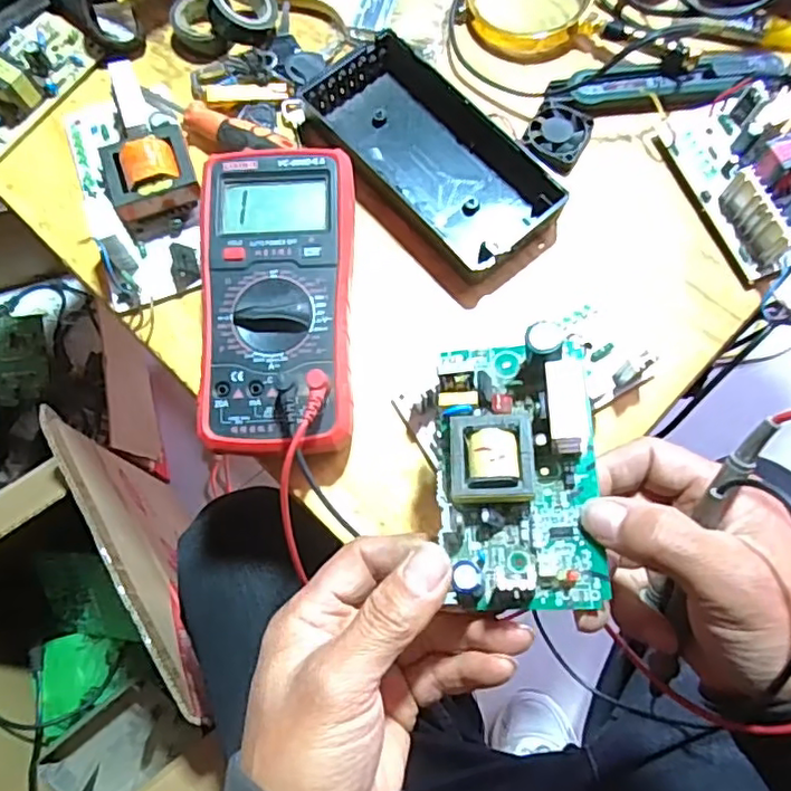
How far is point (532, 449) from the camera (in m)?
0.283
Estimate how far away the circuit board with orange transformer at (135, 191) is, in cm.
43.5
